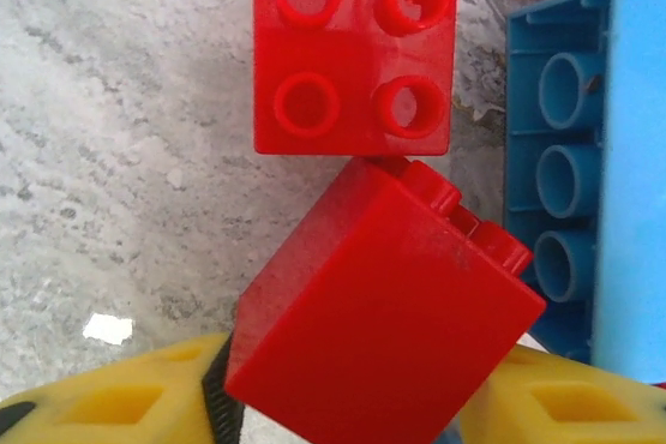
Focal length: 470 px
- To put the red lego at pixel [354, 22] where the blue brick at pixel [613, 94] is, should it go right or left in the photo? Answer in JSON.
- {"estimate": "right"}
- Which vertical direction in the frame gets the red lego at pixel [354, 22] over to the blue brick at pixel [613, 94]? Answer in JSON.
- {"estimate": "down"}
